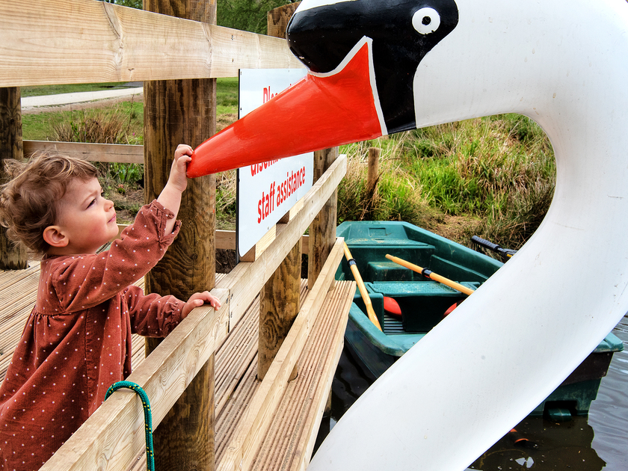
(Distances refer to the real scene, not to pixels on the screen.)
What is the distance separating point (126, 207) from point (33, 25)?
7.09 m

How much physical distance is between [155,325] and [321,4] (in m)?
0.95

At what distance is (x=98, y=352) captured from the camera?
1.44 metres

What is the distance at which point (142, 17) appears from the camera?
1288 millimetres

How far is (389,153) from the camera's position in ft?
34.4

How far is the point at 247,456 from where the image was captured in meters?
2.22

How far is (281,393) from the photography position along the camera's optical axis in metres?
2.88

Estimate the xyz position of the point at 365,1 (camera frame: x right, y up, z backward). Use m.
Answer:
(0.09, 0.44, -1.16)

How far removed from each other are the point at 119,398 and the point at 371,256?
17.7 ft

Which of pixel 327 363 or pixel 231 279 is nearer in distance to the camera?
pixel 231 279

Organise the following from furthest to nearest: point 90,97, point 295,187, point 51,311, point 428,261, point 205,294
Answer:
point 90,97 > point 428,261 > point 295,187 > point 205,294 > point 51,311

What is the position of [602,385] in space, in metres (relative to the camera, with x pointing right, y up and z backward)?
(2.69, -1.40, -5.91)

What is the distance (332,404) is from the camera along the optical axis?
526cm

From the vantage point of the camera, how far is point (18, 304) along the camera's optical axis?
3.83 meters

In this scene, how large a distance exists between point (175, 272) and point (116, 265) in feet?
1.40

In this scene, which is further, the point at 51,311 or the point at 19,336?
the point at 19,336

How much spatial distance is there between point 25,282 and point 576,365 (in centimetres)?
386

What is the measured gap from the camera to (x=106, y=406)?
4.06 ft

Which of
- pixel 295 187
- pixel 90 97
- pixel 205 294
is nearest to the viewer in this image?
pixel 205 294

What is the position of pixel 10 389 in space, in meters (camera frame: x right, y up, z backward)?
(-0.74, -0.38, -1.47)

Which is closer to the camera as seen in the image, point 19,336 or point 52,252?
point 52,252

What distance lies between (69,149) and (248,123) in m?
3.97

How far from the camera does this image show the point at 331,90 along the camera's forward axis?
1233 mm
